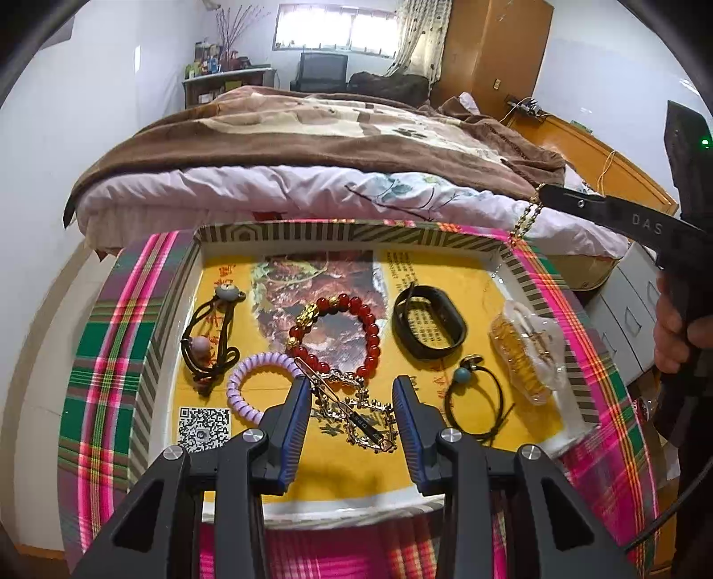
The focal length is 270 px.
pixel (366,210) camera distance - 52 centimeters
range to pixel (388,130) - 85 centimeters
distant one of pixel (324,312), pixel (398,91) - pixel (398,91)
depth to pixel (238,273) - 23 centimeters
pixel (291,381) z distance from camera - 17 centimeters
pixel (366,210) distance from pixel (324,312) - 37 centimeters
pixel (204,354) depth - 17 centimeters
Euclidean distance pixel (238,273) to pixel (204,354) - 9 centimeters
